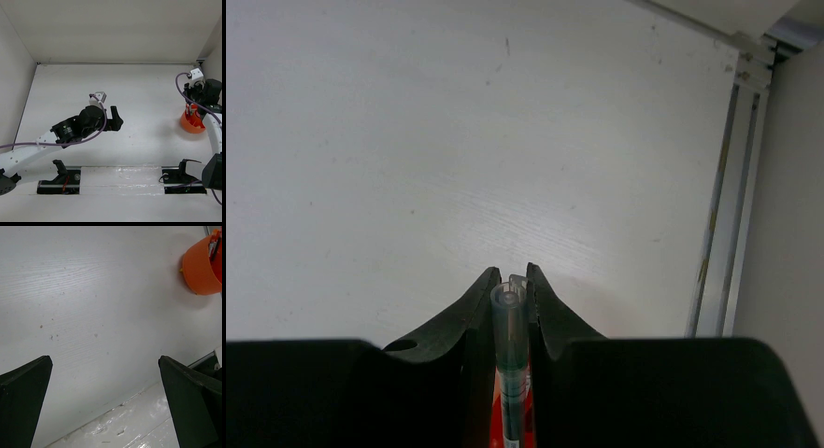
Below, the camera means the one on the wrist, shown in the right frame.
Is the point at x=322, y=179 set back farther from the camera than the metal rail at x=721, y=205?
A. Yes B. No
B
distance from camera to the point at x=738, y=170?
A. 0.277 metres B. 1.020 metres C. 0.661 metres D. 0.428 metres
D
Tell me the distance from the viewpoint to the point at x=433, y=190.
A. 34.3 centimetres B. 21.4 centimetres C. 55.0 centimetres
A
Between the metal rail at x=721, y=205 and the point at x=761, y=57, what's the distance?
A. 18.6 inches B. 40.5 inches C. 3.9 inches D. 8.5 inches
D
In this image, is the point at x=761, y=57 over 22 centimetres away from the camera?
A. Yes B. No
A
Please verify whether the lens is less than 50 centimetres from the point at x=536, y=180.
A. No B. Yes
B
